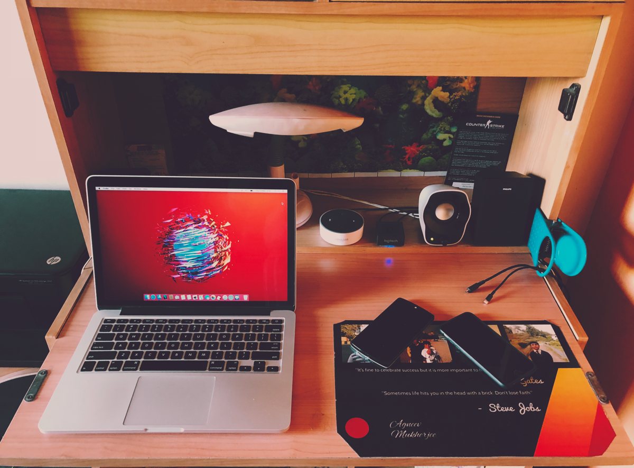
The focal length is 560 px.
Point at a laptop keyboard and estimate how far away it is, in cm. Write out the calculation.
Position in the image: (187, 346)
Opposite edges: (91, 347), (281, 343)
Size in the image = sqrt((281 - 91)**2 + (347 - 343)**2) = 190 px
Real size ~ 26.9 cm
Distance from the camera = focal length * real size / size in the image = 560 * 26.9 / 190 = 79.3 cm
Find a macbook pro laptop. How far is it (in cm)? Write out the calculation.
Position in the image: (185, 309)
Opposite edges: (143, 430), (229, 177)
Size in the image = sqrt((229 - 143)**2 + (430 - 177)**2) = 267 px
Real size ~ 38.9 cm
Distance from the camera = focal length * real size / size in the image = 560 * 38.9 / 267 = 81.6 cm
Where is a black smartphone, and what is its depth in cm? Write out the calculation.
Position in the image: (488, 350)
Opposite edges: (449, 321), (526, 376)
Size in the image = sqrt((526 - 449)**2 + (376 - 321)**2) = 95 px
Real size ~ 13.4 cm
Distance from the camera = focal length * real size / size in the image = 560 * 13.4 / 95 = 79.0 cm
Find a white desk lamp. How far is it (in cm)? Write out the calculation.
Position in the image: (285, 127)
Opposite edges: (209, 116), (357, 126)
Size in the image = sqrt((357 - 209)**2 + (126 - 116)**2) = 148 px
Real size ~ 23.4 cm
Distance from the camera = focal length * real size / size in the image = 560 * 23.4 / 148 = 88.5 cm
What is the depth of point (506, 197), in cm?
93.8
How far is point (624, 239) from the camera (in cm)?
96.2
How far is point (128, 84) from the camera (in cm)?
101.3
